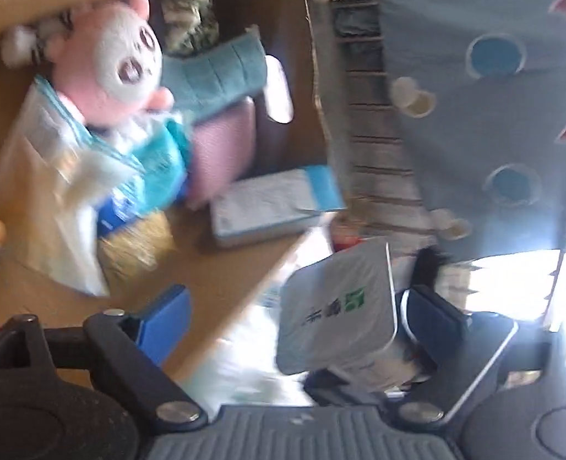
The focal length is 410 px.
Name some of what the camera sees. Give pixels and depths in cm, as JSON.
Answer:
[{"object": "grey packet", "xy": [337, 307], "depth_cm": 17.5}, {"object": "blue hanging cloth", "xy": [478, 40], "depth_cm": 127.3}]

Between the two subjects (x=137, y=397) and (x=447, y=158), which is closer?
(x=137, y=397)

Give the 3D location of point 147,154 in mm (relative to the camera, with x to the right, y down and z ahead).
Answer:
(-114, -62, 333)

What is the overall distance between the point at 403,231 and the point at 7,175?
1.891 meters

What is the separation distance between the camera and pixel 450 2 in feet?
4.129

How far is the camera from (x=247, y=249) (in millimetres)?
428

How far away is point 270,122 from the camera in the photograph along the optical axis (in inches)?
18.46

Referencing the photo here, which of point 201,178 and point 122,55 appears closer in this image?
point 122,55

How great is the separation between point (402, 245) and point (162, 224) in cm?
176.6

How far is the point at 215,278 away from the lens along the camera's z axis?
397 millimetres

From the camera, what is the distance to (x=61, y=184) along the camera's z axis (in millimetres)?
243

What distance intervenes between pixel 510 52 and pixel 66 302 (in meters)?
1.512

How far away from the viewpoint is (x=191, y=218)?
44.8cm

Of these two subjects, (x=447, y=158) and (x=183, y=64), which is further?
(x=447, y=158)

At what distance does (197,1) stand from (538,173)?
151.0 centimetres

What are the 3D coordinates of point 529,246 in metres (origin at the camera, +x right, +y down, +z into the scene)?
(1.066, 0.087, 1.573)

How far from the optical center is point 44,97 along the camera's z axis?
9.14 inches

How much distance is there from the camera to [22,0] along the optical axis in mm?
166
